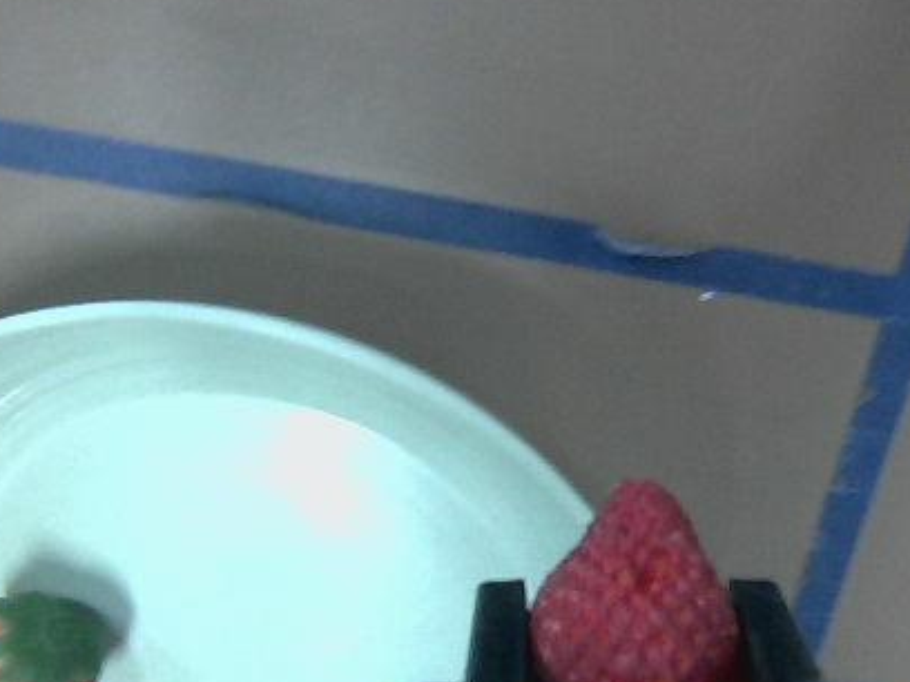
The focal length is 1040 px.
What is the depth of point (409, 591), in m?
0.235
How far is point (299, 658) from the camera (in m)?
0.247
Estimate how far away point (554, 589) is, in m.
0.144
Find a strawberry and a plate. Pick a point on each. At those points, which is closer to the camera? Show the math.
Strawberry: pixel (639, 667), depth ≈ 13.3 cm
Plate: pixel (273, 500), depth ≈ 22.6 cm
Depths: 13.3 < 22.6
Closer: strawberry
